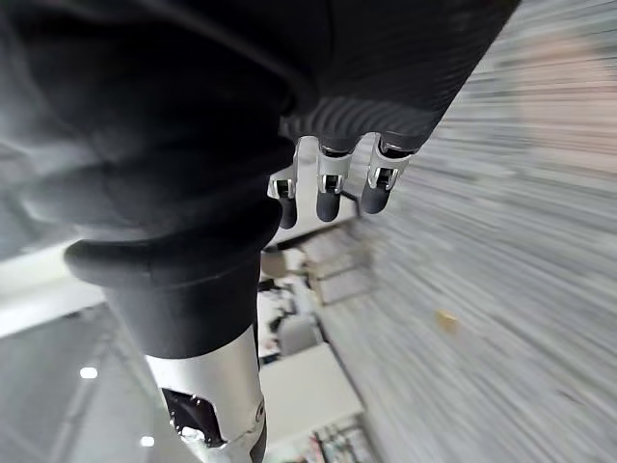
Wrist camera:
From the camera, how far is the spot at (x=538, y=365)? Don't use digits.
nine hundred fourteen millimetres
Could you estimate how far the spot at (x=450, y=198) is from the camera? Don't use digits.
one thousand forty millimetres
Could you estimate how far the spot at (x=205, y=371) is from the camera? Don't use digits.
sixty-three millimetres
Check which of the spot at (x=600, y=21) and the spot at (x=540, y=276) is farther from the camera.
the spot at (x=540, y=276)
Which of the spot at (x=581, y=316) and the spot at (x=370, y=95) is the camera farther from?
the spot at (x=581, y=316)
